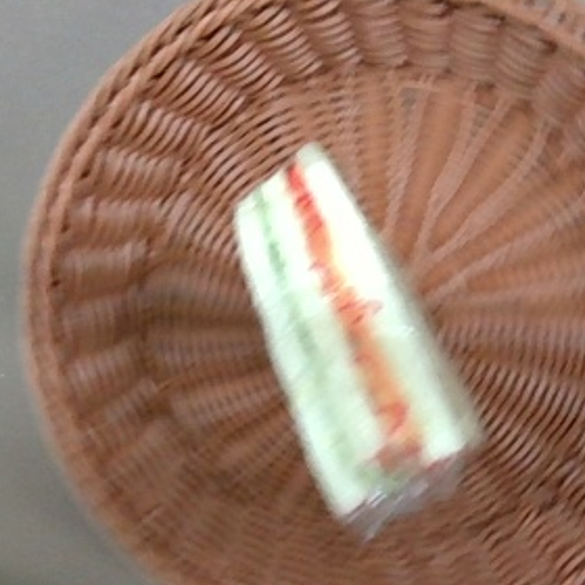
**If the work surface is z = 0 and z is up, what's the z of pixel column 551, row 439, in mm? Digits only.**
15

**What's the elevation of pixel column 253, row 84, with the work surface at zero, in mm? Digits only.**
20

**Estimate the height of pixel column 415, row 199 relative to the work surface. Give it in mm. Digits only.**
15

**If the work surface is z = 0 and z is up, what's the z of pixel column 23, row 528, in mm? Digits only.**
0

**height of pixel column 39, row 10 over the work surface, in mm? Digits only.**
0

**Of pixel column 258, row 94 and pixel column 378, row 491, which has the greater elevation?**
pixel column 378, row 491

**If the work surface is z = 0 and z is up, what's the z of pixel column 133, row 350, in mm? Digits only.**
18

